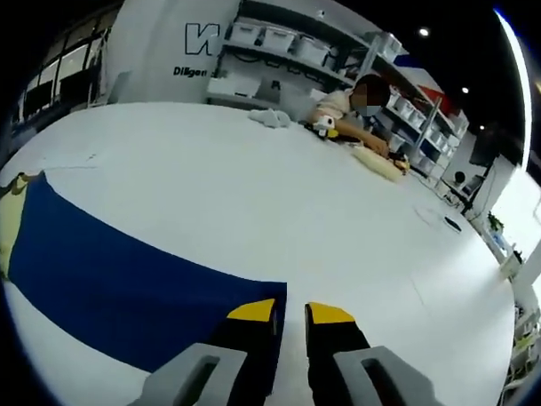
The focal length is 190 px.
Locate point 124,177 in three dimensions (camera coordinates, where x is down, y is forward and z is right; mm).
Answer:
(-39, 198, -199)

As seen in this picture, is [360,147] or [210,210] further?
[360,147]

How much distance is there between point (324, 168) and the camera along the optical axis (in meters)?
0.402

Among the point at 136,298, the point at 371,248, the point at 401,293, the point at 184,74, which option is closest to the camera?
the point at 136,298

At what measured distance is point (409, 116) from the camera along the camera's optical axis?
196.6cm

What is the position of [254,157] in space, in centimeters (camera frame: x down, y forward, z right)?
(-8.4, 33.9, -3.0)

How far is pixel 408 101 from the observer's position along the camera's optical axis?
179.1cm

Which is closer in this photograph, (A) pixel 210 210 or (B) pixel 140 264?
(B) pixel 140 264

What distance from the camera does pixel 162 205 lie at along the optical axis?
0.180 meters

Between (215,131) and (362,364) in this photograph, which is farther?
(215,131)

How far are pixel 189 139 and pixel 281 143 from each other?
8.88 inches

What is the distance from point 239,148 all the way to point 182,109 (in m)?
0.382

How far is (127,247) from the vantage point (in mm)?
127

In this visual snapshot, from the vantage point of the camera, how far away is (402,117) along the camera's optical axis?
6.289ft

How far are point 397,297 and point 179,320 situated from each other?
214 millimetres

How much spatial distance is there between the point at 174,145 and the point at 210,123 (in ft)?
0.642

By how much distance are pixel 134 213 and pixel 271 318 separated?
168 millimetres

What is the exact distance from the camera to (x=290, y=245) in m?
0.185

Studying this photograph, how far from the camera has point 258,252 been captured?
16.7 centimetres

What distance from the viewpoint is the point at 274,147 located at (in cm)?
42.4

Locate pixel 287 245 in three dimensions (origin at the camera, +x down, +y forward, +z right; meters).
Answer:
(0.043, 0.184, 0.017)

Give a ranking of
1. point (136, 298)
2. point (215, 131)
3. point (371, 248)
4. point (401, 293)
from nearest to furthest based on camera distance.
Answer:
point (136, 298) < point (401, 293) < point (371, 248) < point (215, 131)

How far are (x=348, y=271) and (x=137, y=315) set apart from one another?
19.5cm
